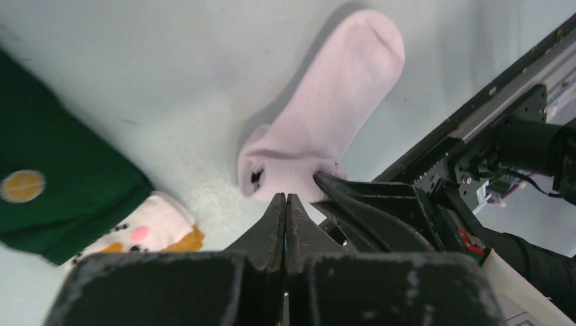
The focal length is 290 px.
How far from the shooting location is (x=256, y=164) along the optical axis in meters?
0.224

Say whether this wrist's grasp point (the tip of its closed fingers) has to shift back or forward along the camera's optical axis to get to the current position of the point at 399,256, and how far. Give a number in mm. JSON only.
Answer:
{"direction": "back", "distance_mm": 116}

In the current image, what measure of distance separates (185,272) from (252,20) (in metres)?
0.209

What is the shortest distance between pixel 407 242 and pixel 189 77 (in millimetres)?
175

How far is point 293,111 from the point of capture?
23.3 centimetres

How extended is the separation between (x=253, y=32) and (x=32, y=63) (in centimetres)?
13.1

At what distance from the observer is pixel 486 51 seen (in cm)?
33.6

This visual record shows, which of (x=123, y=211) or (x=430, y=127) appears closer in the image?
(x=123, y=211)

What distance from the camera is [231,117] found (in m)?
0.218

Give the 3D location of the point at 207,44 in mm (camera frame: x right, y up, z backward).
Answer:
(-56, 81, -197)

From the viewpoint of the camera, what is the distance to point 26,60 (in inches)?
6.19

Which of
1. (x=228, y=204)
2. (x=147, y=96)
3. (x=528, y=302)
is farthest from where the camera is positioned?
(x=228, y=204)

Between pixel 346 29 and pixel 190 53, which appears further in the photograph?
pixel 346 29

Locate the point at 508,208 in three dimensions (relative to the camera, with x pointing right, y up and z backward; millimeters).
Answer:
(350, -71, -461)

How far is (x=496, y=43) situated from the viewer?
34.1 cm

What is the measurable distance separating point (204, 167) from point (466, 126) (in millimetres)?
323

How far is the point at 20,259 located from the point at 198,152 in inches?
4.94

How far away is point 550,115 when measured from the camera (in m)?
0.437

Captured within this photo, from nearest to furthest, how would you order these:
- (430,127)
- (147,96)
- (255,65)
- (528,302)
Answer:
(528,302) < (147,96) < (255,65) < (430,127)

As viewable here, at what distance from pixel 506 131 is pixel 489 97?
0.157ft

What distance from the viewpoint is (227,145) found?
0.223 m

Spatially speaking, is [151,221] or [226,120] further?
[226,120]

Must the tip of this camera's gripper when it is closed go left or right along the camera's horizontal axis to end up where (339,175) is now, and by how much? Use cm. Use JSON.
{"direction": "right", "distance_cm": 4.7}

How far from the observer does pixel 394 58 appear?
0.846 feet

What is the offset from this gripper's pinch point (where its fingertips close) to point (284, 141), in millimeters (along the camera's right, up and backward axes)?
(-2, 36, -84)

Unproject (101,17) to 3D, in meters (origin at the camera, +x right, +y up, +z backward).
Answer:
(-0.109, 0.085, -0.167)

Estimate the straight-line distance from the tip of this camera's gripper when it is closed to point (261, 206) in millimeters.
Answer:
106
